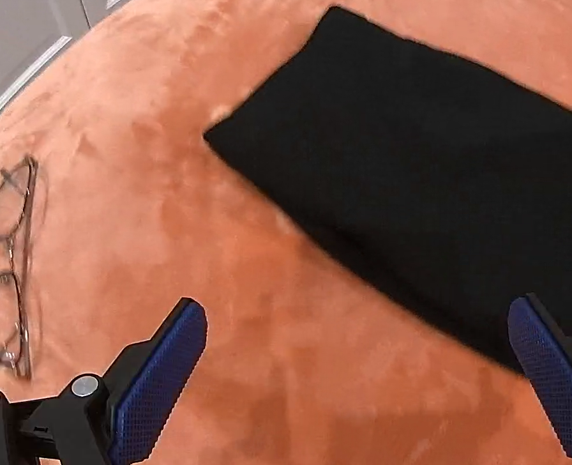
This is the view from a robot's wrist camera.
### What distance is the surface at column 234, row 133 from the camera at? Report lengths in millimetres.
227 millimetres.

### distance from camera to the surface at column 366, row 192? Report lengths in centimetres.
21.4 centimetres.

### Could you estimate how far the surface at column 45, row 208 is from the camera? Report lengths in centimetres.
21.3 centimetres.

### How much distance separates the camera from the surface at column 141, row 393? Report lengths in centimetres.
8.1 centimetres.

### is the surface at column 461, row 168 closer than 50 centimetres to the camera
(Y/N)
Y.

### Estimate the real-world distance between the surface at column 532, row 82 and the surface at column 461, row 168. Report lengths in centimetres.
16.0 centimetres.

